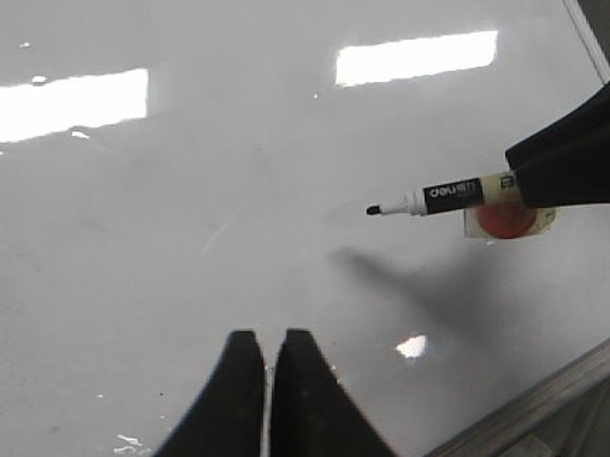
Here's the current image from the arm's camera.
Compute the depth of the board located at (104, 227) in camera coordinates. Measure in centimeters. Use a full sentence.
Along the camera's viewing axis, the board located at (104, 227) is 30.5 cm out.
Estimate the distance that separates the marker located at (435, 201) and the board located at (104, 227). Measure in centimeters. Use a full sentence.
The board located at (104, 227) lies at a distance from the marker located at (435, 201) of about 15.9 cm.
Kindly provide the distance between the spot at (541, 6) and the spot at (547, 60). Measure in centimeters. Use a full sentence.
The 3D distance between the spot at (541, 6) and the spot at (547, 60) comes to 5.6 cm.
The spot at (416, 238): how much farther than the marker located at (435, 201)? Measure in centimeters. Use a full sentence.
The spot at (416, 238) is more remote from the camera than the marker located at (435, 201) by 6.0 cm.
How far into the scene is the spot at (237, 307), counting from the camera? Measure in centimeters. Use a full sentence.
The estimated depth of the spot at (237, 307) from the camera is 32.7 cm.
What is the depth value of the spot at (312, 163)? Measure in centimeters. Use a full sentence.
From the lens, the spot at (312, 163) is about 38.3 cm away.
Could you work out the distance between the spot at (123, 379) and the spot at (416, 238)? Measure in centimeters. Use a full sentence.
The actual distance between the spot at (123, 379) and the spot at (416, 238) is close to 19.0 cm.
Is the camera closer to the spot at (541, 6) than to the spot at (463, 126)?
no
